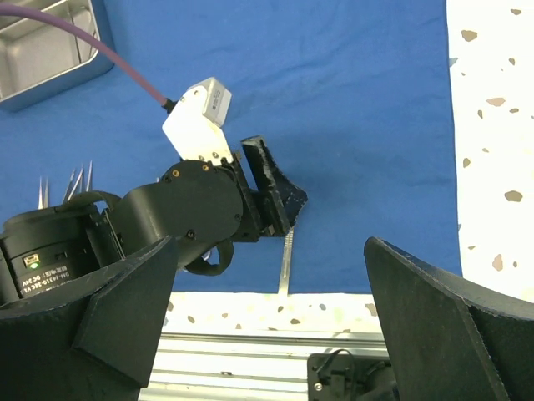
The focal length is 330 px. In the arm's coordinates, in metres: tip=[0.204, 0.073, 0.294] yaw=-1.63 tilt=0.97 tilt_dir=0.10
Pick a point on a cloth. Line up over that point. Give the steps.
Cloth: pixel (342, 83)
Where the gripper would land: (321, 236)
Gap right in the picture: about 0.029 m
Gap up in the picture: about 0.196 m
Picture right, in the arm's axes = (cos(yaw), sin(yaw)) = (cos(-1.63), sin(-1.63)) = (-0.059, -0.998)
Picture up, in the arm's axes = (-sin(yaw), cos(yaw)) = (0.998, -0.059)
Move = gap right * picture right + gap up * picture up = 0.029 * (-0.059, -0.998) + 0.196 * (0.998, -0.059) = (0.194, -0.041) m
Goal = tip + move = (0.204, 0.073) + (0.194, -0.041) = (0.398, 0.032) m
Length of the move = sqrt(0.194^2 + (-0.041)^2) = 0.198 m
Lined up already (within 0.02 m)? 0.198 >= 0.02, so no
